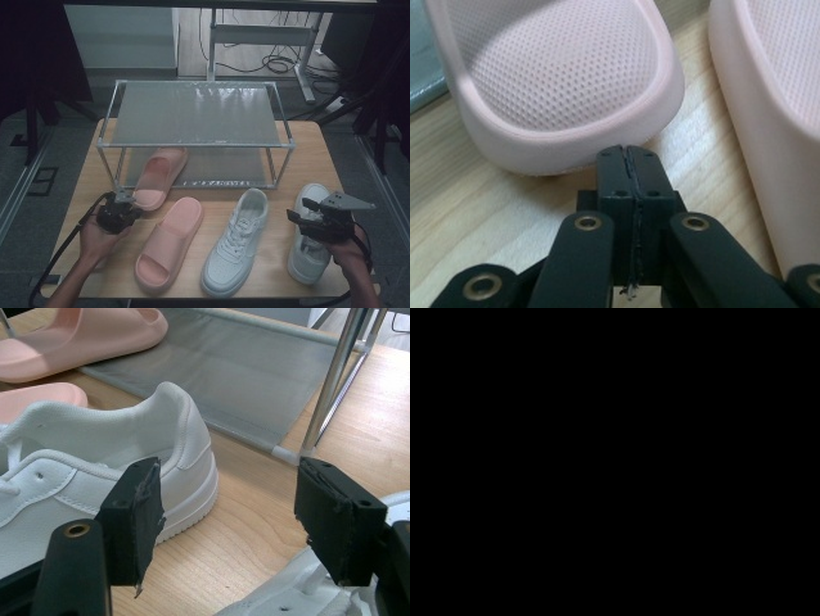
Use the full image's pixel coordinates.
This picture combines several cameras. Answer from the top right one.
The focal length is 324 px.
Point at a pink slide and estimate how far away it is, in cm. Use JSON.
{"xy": [562, 76], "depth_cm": 10.8}
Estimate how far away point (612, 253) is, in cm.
6.7
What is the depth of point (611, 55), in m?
0.11
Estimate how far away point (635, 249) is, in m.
0.08
